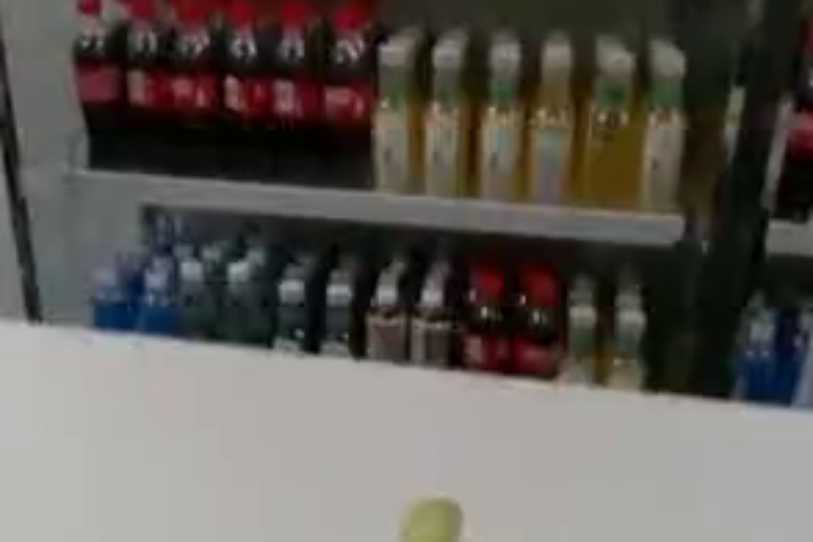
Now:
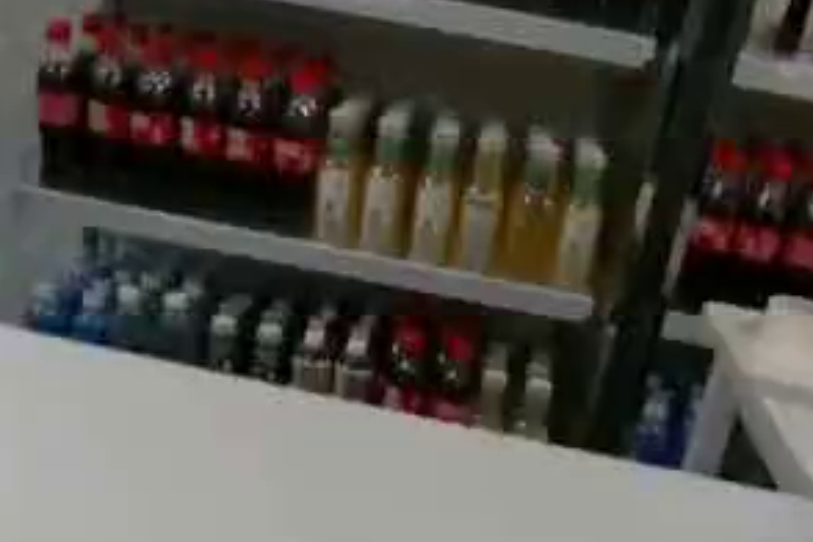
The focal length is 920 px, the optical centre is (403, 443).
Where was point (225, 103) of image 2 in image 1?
[267, 56]
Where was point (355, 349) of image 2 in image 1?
[430, 302]
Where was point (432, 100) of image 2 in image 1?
[487, 22]
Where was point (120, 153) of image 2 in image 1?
[166, 124]
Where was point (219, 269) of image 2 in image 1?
[283, 233]
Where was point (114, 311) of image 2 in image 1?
[178, 288]
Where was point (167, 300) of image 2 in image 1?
[231, 271]
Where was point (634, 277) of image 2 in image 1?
[728, 190]
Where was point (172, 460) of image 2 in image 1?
[243, 460]
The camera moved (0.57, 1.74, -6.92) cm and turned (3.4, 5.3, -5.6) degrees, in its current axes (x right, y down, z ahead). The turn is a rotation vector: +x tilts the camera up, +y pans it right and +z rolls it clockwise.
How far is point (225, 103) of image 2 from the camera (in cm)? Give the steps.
Same point in image 1: (267, 56)
Lens distortion: small
With the camera's turn undone = (267, 56) rotated by (-3.4, -5.3, 5.6) degrees = (219, 98)
Disparity in x = 219 − 225 = -6 px, too small to triangulate
Estimated depth ≈ 131.3 cm
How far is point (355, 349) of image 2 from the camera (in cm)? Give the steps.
Same point in image 1: (430, 302)
Lens distortion: small
With the camera's turn undone = (430, 302) rotated by (-3.4, -5.3, 5.6) degrees = (356, 356)
Disparity in y = 356 − 349 = 7 px, too small to triangulate
Estimated depth ≈ 140.8 cm
